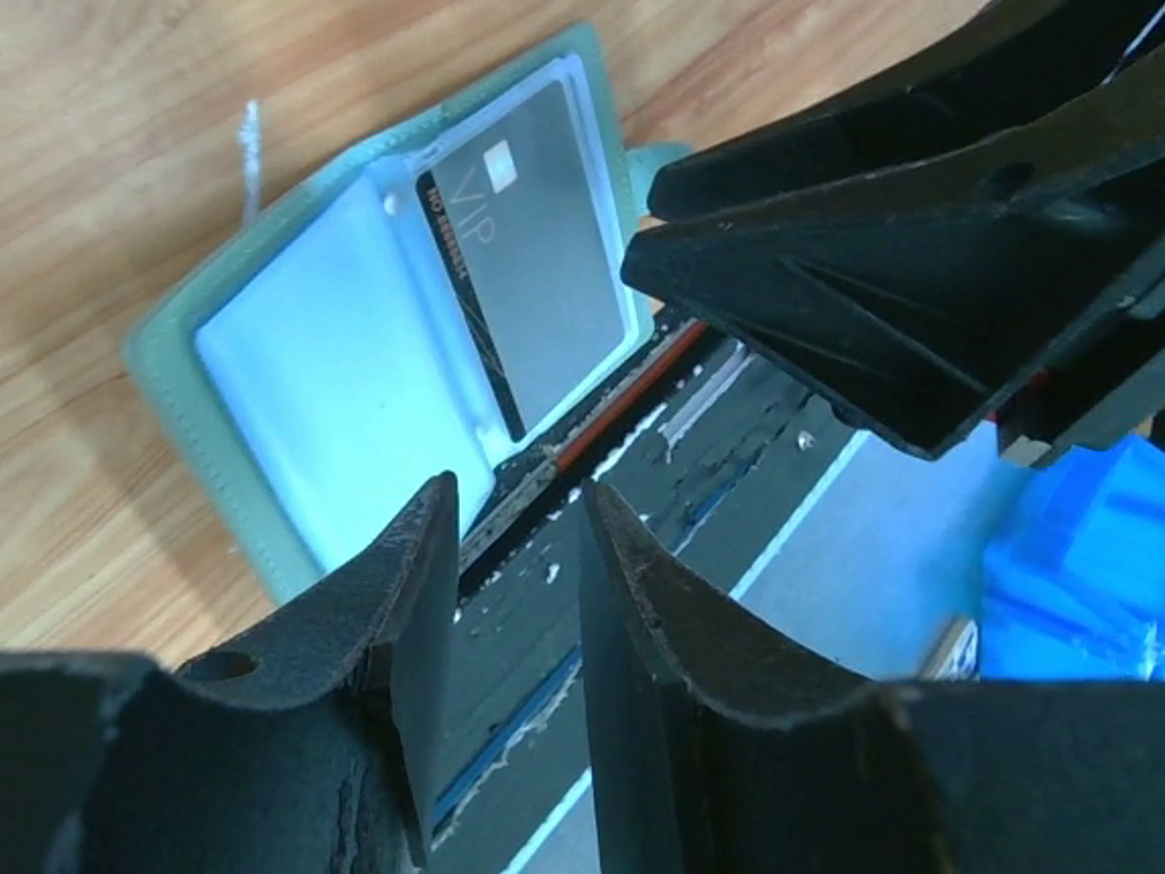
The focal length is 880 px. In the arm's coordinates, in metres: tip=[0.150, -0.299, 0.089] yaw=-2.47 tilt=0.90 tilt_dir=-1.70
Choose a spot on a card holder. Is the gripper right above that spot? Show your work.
Card holder: at (369, 350)
Going straight down, the gripper lands at: (330, 408)
Error right in the image: about 0.016 m
Error up in the image: about 0.009 m
Image right, in the arm's axes = (cos(yaw), sin(yaw)) = (cos(-2.47), sin(-2.47)) = (-0.783, -0.622)
Image up, in the arm's axes = (-sin(yaw), cos(yaw)) = (0.622, -0.783)
Move = error right * image right + error up * image up = 0.016 * (-0.783, -0.622) + 0.009 * (0.622, -0.783) = (-0.007, -0.017) m
New position = tip + move = (0.150, -0.299) + (-0.007, -0.017) = (0.143, -0.316) m
Length of the move = sqrt((-0.007)^2 + (-0.017)^2) = 0.018 m
Lined up (within 0.02 m)? 0.018 < 0.02, so yes
